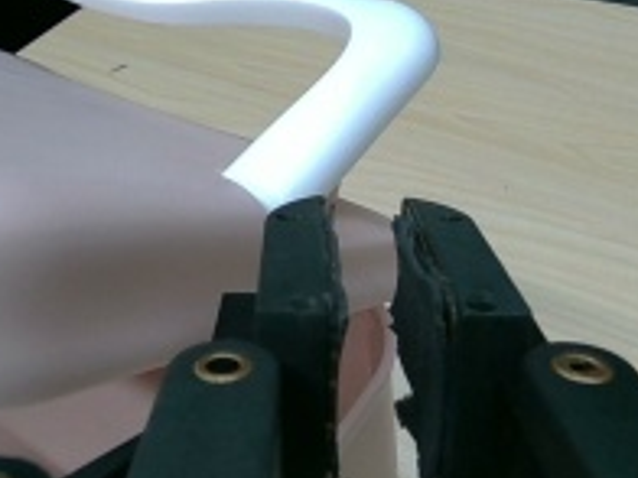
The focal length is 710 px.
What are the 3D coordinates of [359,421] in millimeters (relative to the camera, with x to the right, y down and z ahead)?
(11, 48, 189)

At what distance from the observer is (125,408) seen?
343mm

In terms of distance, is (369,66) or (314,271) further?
(369,66)

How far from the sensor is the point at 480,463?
7.9 centimetres

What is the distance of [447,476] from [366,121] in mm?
81

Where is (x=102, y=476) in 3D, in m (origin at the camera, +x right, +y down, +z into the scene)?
(-0.021, 0.023, 0.067)

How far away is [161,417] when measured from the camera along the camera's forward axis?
6.1 centimetres

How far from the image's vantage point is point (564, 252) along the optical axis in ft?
1.23

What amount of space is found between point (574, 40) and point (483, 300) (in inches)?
18.85

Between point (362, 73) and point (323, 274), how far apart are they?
79mm

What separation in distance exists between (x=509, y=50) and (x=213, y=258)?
17.45 inches

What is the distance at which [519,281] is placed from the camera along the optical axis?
36.7 cm

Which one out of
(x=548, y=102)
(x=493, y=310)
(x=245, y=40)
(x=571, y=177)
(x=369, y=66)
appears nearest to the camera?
(x=493, y=310)

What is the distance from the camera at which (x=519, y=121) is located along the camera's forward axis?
45.0cm

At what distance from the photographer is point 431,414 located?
0.08 m

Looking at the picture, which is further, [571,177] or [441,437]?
[571,177]

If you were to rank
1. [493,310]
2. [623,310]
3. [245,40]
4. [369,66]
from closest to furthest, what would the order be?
[493,310] < [369,66] < [623,310] < [245,40]

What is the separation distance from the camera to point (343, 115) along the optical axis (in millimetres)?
140

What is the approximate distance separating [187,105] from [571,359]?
0.47 m

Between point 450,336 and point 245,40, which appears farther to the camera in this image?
point 245,40

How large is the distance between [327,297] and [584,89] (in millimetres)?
436

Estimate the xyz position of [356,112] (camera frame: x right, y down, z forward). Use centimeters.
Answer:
(0.7, -2.6, 14.2)

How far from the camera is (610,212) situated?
389 millimetres
